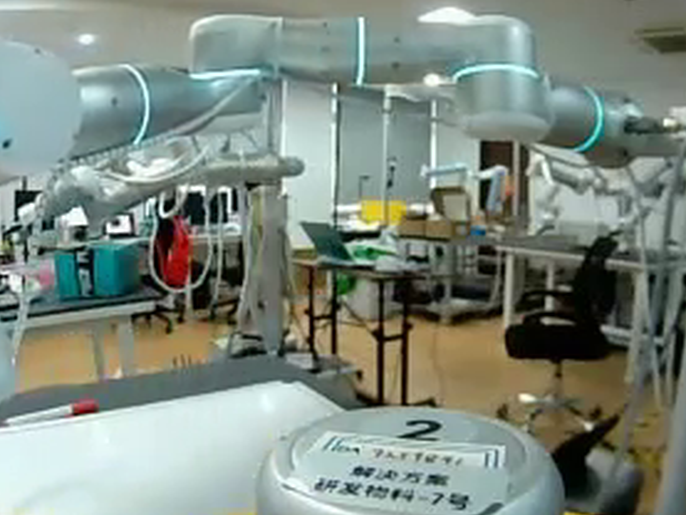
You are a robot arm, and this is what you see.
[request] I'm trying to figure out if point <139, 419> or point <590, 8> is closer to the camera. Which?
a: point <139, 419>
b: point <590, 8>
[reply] a
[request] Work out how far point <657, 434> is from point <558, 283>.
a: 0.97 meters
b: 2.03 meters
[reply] b
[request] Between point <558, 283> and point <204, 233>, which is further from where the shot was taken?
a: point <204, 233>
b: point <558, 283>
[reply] a
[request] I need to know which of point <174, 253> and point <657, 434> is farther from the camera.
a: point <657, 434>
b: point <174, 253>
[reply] b
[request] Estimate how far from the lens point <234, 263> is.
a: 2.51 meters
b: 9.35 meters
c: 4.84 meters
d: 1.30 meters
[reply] c
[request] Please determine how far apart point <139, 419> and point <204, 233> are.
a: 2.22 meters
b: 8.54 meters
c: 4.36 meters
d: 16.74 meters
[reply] c
